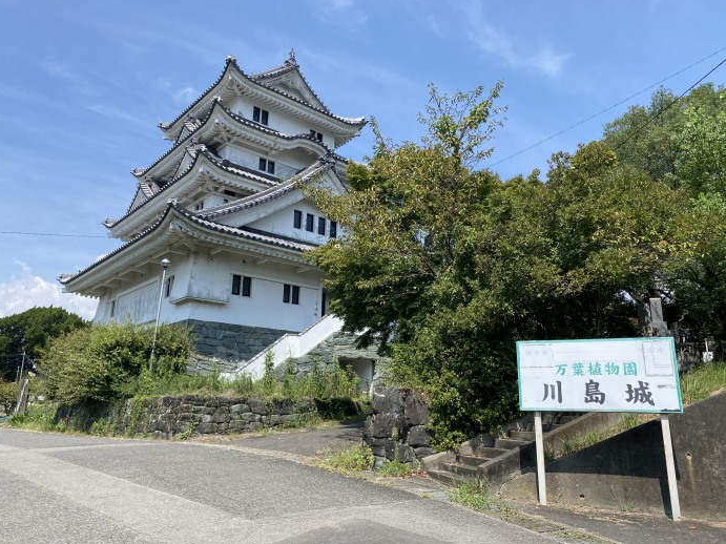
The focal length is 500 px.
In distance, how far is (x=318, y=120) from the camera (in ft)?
94.1

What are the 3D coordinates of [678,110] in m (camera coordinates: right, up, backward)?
(13.51, 6.92, -21.35)

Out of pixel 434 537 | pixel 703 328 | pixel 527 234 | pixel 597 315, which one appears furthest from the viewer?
pixel 703 328

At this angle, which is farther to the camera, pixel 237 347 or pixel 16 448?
pixel 237 347

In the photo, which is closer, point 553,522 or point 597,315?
point 553,522

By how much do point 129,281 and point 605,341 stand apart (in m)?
21.9

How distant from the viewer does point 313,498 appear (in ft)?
20.9

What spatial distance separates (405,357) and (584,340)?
3344mm

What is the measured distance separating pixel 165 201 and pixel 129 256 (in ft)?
18.4

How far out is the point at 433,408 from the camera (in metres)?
8.55

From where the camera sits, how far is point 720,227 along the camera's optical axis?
315 inches

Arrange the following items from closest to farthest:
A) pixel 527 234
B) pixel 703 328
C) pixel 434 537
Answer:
pixel 434 537, pixel 527 234, pixel 703 328

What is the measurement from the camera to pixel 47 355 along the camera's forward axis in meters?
17.7

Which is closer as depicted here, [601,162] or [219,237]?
[601,162]

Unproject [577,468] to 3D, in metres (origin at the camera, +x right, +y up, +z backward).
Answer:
(2.95, -2.71, -6.87)

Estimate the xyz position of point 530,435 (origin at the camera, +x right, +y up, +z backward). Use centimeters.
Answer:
(269, -263, -804)

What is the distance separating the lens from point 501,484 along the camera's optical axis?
23.8ft

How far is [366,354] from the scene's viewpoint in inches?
758

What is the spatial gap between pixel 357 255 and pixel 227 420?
6.36 meters

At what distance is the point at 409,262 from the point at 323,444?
4.81 m

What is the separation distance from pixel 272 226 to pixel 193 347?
644 cm

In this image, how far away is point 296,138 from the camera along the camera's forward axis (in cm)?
2546

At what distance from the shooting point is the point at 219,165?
22423mm
